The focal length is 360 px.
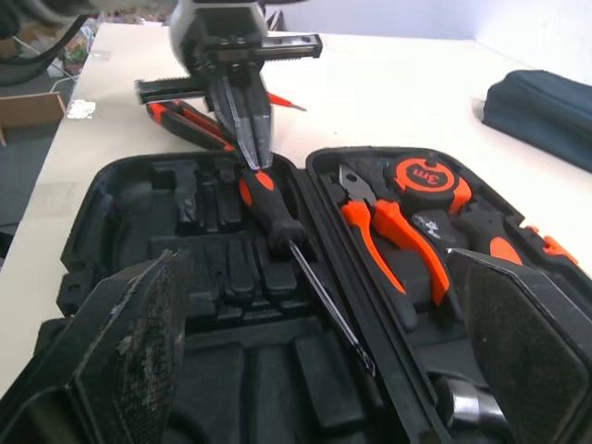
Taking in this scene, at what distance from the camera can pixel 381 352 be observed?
166mm

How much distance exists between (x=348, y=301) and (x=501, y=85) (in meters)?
0.419

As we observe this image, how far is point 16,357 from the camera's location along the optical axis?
0.582 ft

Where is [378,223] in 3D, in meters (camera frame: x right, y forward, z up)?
(0.058, 0.258, 0.000)

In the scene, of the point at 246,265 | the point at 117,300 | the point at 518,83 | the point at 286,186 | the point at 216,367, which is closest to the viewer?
the point at 117,300

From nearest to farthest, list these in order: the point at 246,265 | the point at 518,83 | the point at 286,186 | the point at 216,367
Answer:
the point at 216,367 < the point at 246,265 < the point at 286,186 < the point at 518,83

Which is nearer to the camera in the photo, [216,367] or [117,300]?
[117,300]

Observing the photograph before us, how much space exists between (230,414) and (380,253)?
0.134m

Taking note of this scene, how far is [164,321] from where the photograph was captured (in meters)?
0.076

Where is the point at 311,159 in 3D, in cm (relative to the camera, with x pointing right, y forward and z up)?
(1.1, 28.8, 5.1)

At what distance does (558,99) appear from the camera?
430 mm

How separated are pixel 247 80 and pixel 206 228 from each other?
9.8 centimetres

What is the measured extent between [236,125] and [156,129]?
0.557 feet

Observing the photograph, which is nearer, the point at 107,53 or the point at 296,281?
the point at 296,281

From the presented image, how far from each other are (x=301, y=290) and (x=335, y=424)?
0.070 meters

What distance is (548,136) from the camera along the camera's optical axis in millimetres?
436

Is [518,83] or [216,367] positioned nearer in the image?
[216,367]

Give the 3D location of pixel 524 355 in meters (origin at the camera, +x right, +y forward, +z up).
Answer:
(0.043, 0.068, -0.025)

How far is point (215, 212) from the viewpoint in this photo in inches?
9.52

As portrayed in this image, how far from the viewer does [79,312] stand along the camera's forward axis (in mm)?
62

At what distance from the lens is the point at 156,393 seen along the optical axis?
7.0 cm

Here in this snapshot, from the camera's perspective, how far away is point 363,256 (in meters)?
0.211

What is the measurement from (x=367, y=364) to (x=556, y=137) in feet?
1.384
